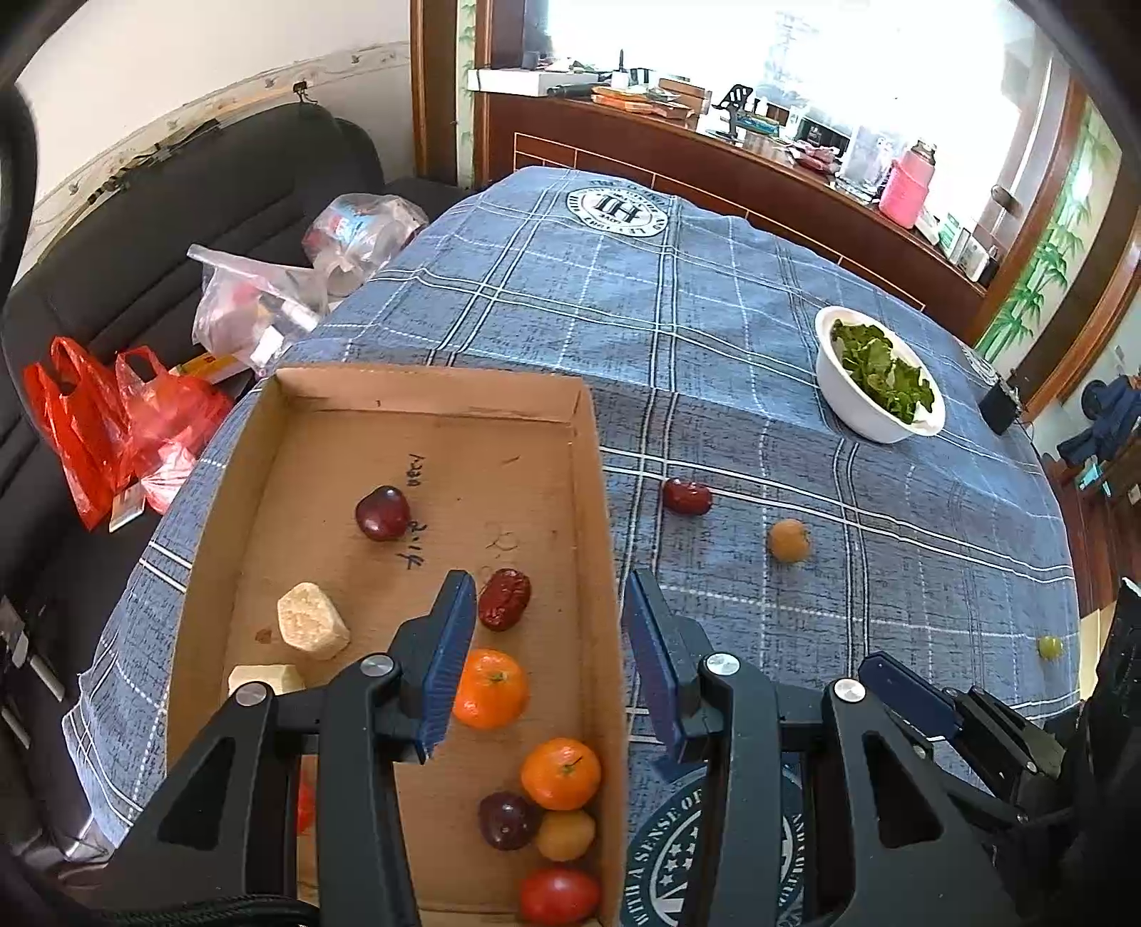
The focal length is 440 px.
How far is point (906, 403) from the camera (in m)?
0.254
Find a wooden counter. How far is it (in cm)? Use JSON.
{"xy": [714, 165], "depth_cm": 61.3}
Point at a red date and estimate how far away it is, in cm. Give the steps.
Position in the image: (505, 600)
Opposite edges: (486, 628), (520, 571)
Span in the image = √((520 - 486)² + (628 - 571)²) = 66 px
Physical span ≈ 3.2 cm
Distance from the camera = focal length · physical span / span in the image = 440 · 3.2 / 66 = 21.3 cm
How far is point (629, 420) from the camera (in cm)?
28.9
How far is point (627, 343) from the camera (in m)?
0.332
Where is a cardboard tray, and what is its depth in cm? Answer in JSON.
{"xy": [428, 389], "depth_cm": 25.9}
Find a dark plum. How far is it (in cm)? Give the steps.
Position in the image: (382, 512)
Opposite edges: (371, 491), (396, 540)
Span in the image = √((396 - 371)² + (540 - 491)²) = 55 px
Physical span ≈ 2.8 cm
Distance from the camera = focal length · physical span / span in the image = 440 · 2.8 / 55 = 22.4 cm
